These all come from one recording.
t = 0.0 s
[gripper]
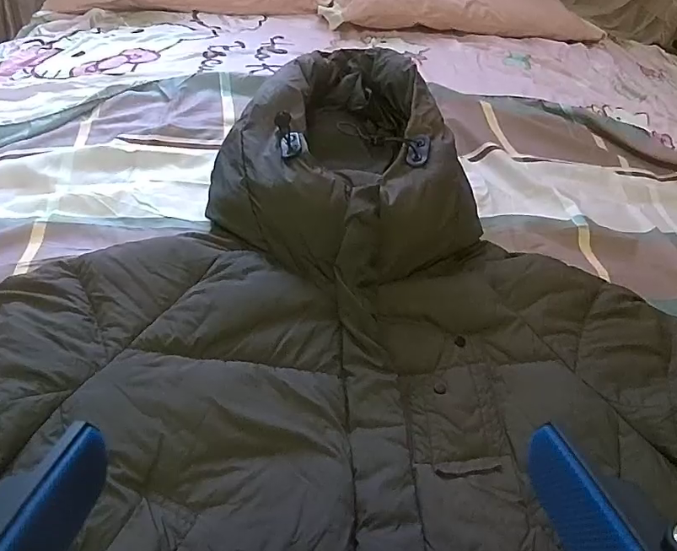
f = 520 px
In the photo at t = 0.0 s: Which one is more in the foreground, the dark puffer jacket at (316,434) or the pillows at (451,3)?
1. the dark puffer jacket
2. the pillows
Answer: 1. the dark puffer jacket
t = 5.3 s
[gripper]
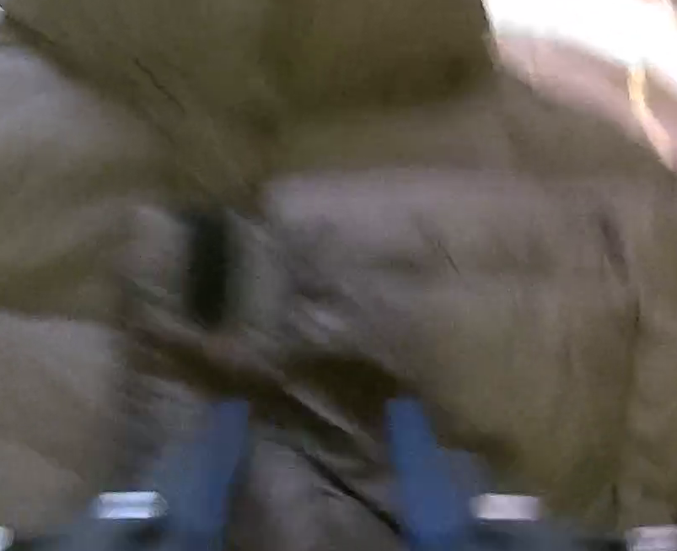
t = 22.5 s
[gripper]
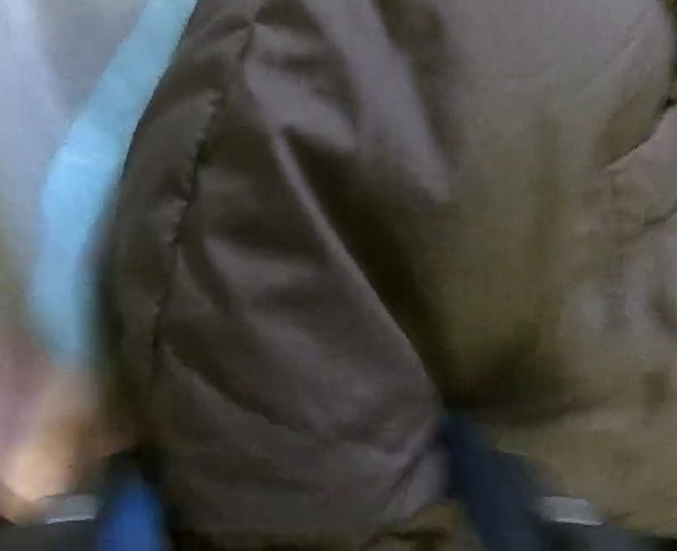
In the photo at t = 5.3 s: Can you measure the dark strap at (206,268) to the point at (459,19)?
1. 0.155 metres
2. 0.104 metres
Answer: 1. 0.155 metres
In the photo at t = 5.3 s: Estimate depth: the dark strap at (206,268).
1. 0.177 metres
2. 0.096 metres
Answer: 1. 0.177 metres
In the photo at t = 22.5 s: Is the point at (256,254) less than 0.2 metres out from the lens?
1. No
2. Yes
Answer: 2. Yes
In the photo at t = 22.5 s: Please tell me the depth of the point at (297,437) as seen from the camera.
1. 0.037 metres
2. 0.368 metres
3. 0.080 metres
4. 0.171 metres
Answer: 3. 0.080 metres
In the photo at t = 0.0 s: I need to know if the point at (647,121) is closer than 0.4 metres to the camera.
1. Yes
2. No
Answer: 2. No
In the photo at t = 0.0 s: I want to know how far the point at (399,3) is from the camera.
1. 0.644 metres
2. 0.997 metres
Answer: 2. 0.997 metres
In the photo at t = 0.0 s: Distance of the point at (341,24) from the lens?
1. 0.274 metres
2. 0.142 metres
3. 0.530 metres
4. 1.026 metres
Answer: 4. 1.026 metres
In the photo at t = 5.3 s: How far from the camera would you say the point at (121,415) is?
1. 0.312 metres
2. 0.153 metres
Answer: 2. 0.153 metres
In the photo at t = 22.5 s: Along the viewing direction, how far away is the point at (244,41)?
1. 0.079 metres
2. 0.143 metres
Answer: 1. 0.079 metres
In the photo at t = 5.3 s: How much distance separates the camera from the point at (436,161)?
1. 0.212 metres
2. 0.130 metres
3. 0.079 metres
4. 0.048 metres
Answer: 1. 0.212 metres
